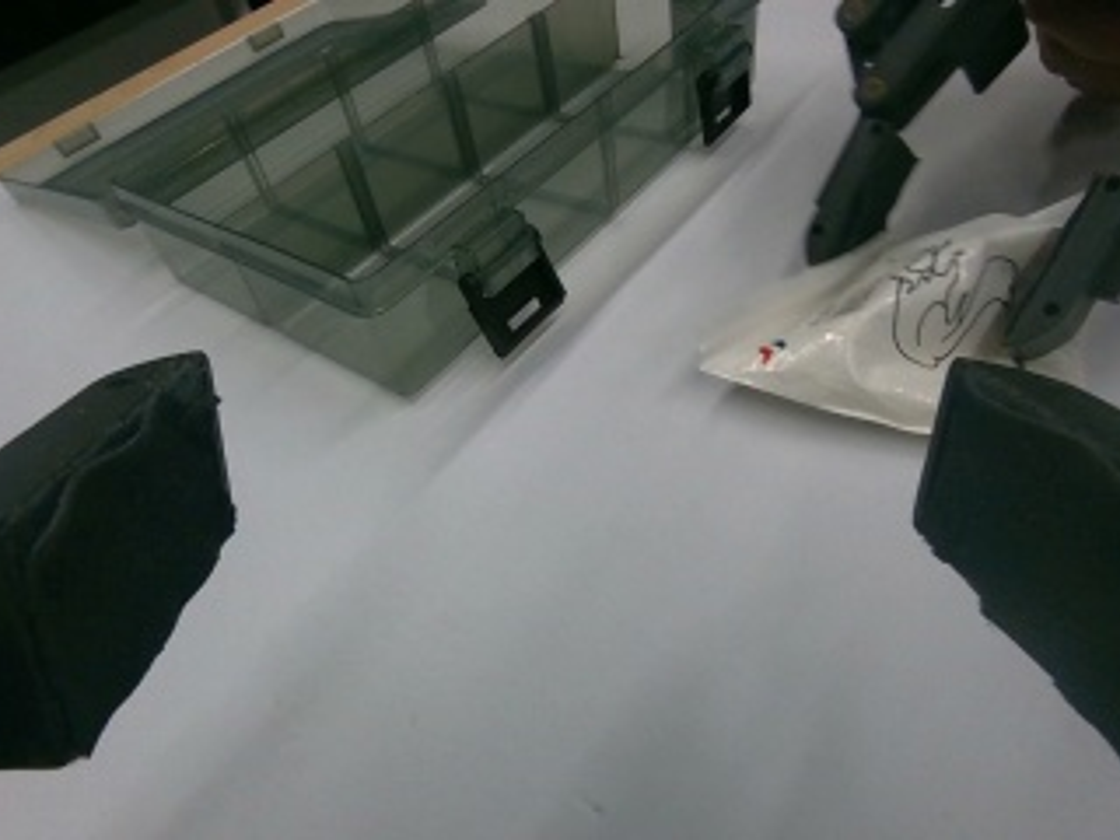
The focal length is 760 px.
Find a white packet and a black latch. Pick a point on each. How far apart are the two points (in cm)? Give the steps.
White packet: pixel (845, 341), depth: about 17.2 cm
Black latch: pixel (509, 285), depth: about 20.2 cm
Offset in the image plane: about 7.9 cm
Depth offset = 20.2 - 17.2 = 3.0 cm
Total distance = sqrt(offset in the image plane^2 + depth offset^2) = sqrt(7.9^2 + 3.0^2) = 8.5 cm
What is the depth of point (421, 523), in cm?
17.9
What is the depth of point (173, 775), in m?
0.147
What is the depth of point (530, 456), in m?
0.187
